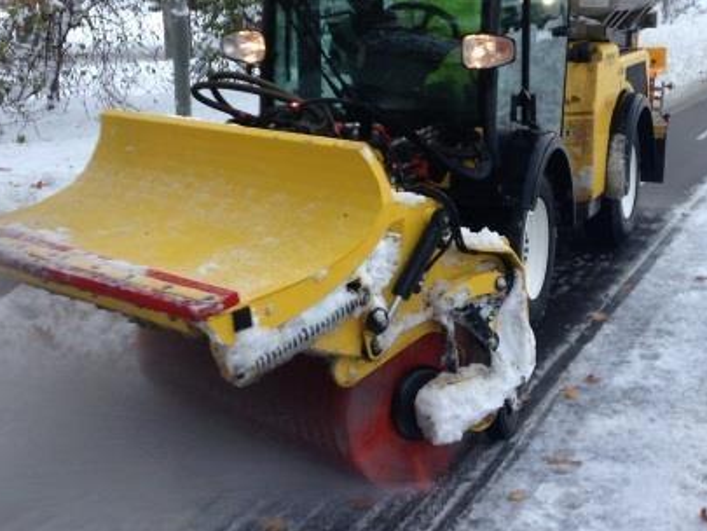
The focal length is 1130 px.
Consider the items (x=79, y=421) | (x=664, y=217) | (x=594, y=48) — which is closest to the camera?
(x=79, y=421)

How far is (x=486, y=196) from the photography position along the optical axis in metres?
5.86

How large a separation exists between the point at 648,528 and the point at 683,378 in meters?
1.66

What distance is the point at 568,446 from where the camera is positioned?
508cm

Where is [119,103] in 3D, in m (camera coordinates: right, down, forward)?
(-2.62, -1.81, 12.78)

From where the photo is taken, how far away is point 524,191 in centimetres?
573

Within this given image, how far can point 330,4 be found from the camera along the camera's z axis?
5961mm

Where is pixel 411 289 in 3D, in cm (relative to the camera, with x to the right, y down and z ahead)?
(23, 9, 442)

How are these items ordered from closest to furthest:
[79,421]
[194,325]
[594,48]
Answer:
[194,325] < [79,421] < [594,48]

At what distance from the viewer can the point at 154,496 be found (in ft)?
15.5

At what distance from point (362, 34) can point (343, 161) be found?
1.64 metres

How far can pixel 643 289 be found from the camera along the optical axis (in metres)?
7.35

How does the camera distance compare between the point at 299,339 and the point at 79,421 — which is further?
the point at 79,421

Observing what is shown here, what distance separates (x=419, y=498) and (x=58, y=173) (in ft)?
15.2

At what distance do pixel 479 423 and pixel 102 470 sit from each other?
1.64 m

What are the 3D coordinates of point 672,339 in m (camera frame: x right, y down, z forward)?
(1.82, 0.42, 6.37)

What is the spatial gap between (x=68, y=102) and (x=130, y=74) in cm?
85

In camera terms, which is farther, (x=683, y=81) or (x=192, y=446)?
(x=683, y=81)

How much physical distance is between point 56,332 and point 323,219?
7.81ft

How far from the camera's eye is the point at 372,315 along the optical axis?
4.26m

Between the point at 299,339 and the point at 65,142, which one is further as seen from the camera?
the point at 65,142

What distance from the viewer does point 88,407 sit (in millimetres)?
5523

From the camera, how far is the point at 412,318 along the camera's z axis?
4551 mm
